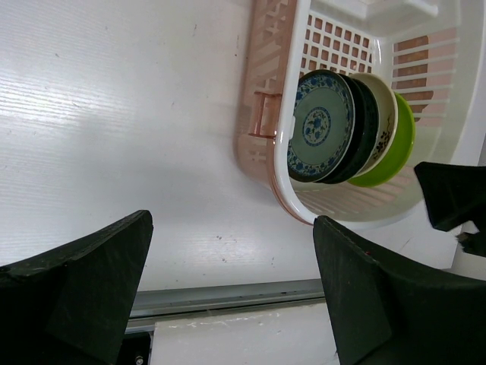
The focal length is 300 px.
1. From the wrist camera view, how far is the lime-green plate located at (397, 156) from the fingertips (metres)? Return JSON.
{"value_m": 0.360}
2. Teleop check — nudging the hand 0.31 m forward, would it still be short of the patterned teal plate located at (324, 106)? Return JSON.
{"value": false}
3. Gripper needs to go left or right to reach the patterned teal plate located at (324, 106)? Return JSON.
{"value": "right"}
